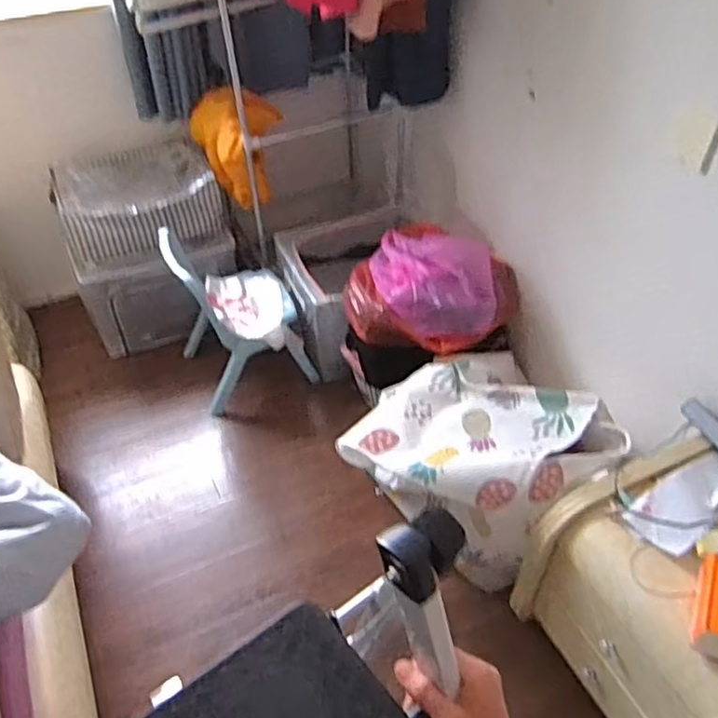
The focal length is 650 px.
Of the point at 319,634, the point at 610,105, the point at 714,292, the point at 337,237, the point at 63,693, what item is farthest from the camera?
the point at 337,237

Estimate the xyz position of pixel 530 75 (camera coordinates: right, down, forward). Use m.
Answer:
(0.424, -0.693, 1.658)

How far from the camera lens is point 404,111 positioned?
7.058 ft

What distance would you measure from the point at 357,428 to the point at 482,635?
646 millimetres

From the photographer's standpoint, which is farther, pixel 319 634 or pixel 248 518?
pixel 248 518

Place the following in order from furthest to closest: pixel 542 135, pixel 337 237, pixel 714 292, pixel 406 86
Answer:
pixel 337 237, pixel 406 86, pixel 542 135, pixel 714 292

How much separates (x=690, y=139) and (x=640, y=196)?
0.184 meters

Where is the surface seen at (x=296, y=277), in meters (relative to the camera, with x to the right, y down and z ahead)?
(-0.211, -0.269, 2.232)

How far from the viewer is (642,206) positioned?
1448mm

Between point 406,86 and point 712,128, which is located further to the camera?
point 406,86

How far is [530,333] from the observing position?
1.952 metres

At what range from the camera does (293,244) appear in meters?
2.266

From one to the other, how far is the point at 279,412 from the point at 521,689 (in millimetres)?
1286

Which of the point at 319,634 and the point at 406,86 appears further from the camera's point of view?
the point at 406,86

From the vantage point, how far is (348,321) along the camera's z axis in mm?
1988

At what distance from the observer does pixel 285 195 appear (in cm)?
279.4

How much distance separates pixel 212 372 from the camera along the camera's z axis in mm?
2330

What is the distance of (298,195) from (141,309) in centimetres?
89.2

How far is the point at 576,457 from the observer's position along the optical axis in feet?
4.337

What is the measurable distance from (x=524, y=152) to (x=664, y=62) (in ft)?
1.588

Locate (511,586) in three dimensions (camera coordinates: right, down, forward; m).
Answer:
(0.371, 0.553, 1.527)

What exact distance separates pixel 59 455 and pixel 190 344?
570 millimetres

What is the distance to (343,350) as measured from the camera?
207.5 centimetres
